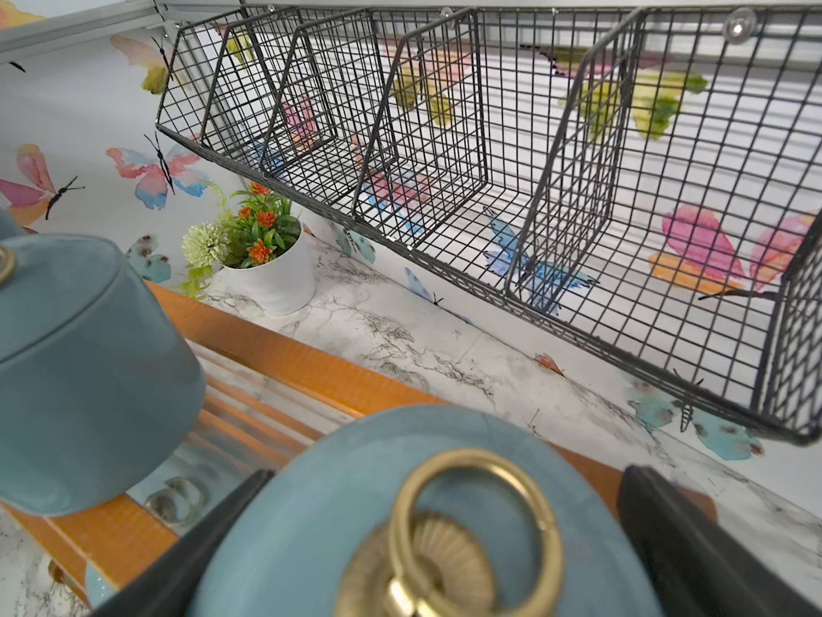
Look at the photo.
(1) sideways offset the blue canister near x=55, y=380 vs gripper
Solution: Left 4.8 inches.
(2) How much more must the gripper move forward for its fingers to be level with the blue canister near x=55, y=380?
Solution: 1.1 inches.
